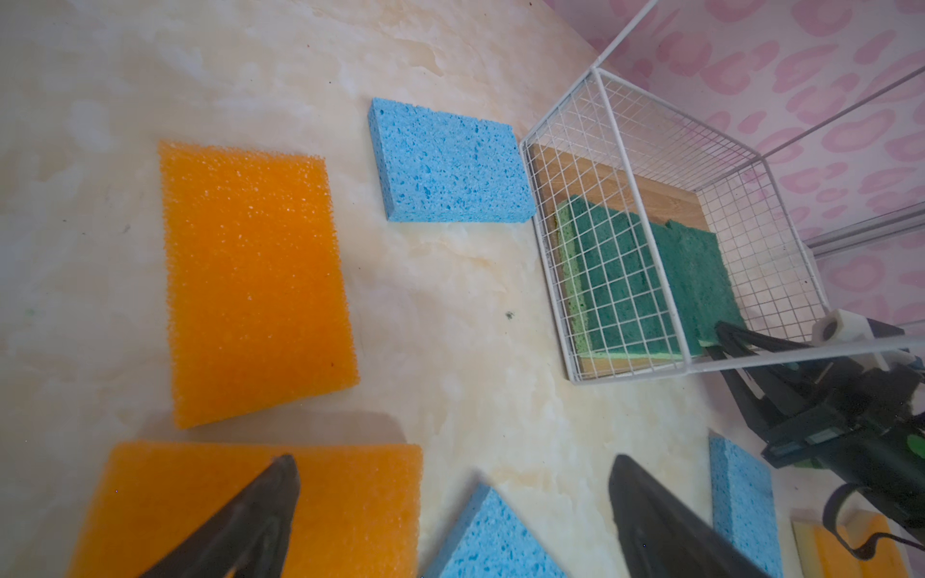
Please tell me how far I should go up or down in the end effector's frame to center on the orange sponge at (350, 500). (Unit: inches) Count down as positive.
1.9
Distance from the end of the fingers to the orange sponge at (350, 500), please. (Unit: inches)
2.7
